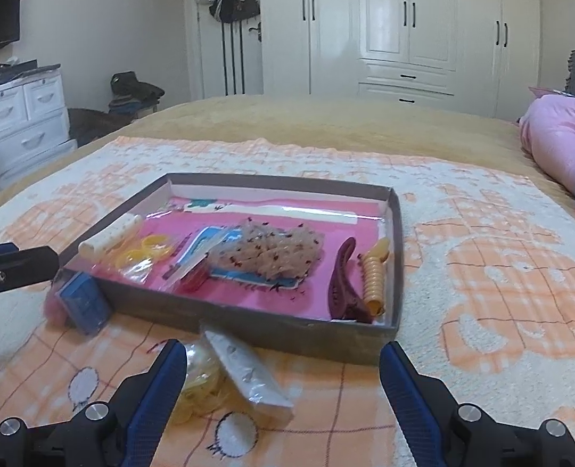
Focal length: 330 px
Depth of the surface at (442,157) from the viewer, in centimetres? Round it. Reply in plain English.
Answer: The camera is 65 centimeters from the surface at (442,157).
Can you tell how much farther the camera is from the surface at (317,29) than from the surface at (517,306), in centimetres? Round it. Reply in plain English.
Answer: 202 centimeters.
the depth at the surface at (319,92), in centimetres? Round it. Reply in plain English.
Answer: Its depth is about 252 centimeters.
distance from the surface at (319,92) to the surface at (348,76), in centimetres? Round it. Reply in plain English.
Answer: Best guess: 28 centimeters.
The surface at (481,151) or the surface at (348,76), which one's closer? Reply in plain English.
Answer: That's the surface at (481,151).
Camera-to-surface at (542,147) range, in centimetres? Round it. Reply in plain English.
Answer: Approximately 62 centimeters.
